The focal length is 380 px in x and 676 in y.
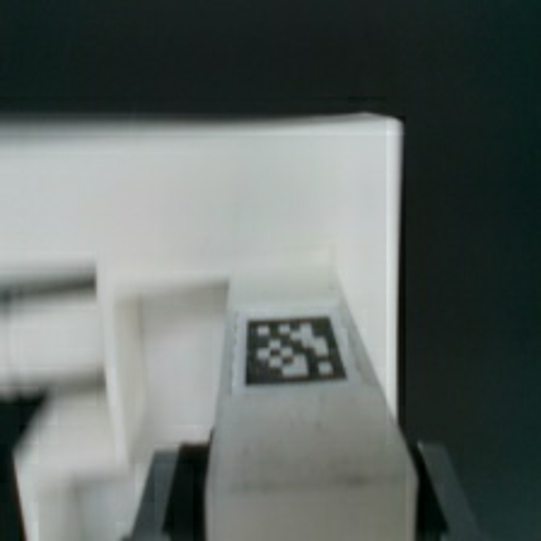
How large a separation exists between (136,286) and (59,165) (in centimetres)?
2.9

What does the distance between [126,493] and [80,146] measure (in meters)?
0.083

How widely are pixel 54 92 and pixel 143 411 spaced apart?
0.236 ft

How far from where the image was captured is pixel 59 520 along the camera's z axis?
14.0cm

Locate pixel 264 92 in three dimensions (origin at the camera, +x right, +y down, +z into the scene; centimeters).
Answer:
(-0.4, -3.5, 13.7)

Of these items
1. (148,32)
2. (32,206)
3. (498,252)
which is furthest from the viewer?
(498,252)

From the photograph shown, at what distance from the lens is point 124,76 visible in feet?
0.436

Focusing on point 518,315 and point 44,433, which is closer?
point 44,433

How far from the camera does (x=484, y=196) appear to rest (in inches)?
5.85

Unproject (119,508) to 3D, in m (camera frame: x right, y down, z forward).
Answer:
(-0.062, 0.055, 0.154)

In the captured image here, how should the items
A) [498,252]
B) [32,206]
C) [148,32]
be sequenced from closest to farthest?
[32,206] → [148,32] → [498,252]

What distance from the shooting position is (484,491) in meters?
0.168

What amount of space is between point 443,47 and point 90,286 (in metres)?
0.134

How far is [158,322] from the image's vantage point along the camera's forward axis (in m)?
0.145

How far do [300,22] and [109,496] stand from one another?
0.413ft

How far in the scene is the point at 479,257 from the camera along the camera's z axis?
0.152 m

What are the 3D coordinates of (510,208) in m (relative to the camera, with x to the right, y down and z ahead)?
(0.093, -0.013, 0.150)

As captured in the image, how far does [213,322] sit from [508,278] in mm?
118

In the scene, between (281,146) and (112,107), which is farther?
(112,107)

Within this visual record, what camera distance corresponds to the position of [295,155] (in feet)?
0.370

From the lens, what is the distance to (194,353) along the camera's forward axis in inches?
5.84

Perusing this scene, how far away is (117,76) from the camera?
0.436ft

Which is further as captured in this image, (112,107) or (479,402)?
(479,402)
